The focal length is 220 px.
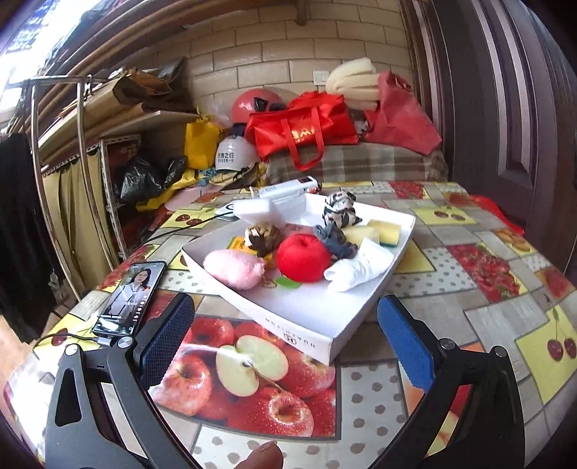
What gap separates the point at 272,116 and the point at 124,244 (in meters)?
0.892

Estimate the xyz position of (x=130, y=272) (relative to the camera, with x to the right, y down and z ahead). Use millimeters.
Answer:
(-252, 59, 293)

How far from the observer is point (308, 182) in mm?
539

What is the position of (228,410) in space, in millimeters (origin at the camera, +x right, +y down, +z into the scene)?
(-46, 138, 133)

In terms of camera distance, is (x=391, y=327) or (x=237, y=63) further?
(x=237, y=63)

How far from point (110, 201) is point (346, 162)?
1031 mm

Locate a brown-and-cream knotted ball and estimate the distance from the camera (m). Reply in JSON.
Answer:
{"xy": [261, 236], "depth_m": 0.295}

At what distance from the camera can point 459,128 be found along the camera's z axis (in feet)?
2.001

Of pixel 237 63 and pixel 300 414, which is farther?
pixel 237 63

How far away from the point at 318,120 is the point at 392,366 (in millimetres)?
744

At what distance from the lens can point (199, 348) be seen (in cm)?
18.9

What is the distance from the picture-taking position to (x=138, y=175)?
0.817 metres

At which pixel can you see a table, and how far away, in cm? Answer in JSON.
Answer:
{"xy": [451, 325], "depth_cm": 17.7}

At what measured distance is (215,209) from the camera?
1.821 feet

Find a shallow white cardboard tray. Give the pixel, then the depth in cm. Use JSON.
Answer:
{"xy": [307, 310], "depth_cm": 22.8}

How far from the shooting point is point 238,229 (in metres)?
0.366

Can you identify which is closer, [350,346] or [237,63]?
[350,346]

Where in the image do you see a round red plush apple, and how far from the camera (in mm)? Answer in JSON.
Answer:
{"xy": [303, 256], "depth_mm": 250}

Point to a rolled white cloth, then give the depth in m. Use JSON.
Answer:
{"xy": [361, 267], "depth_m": 0.242}

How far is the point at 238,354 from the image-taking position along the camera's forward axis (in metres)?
0.184

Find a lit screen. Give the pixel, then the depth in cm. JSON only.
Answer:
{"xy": [132, 298], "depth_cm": 24.1}

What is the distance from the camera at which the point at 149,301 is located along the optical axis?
25.0 centimetres

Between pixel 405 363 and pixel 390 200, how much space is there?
539mm
